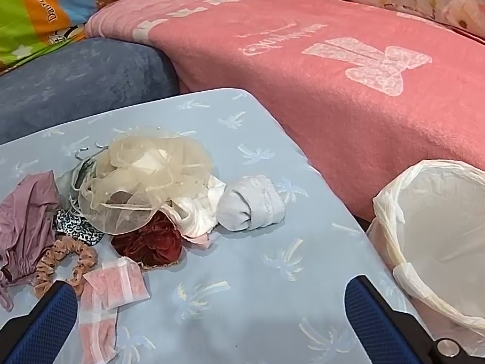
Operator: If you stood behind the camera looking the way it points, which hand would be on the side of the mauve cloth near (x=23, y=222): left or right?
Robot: Left
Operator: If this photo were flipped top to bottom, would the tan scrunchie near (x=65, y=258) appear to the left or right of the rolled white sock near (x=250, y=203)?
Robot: Left
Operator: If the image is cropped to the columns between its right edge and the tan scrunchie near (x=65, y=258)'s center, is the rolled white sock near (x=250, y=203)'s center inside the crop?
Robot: Yes
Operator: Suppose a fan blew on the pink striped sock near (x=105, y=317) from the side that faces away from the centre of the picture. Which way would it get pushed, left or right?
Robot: Right
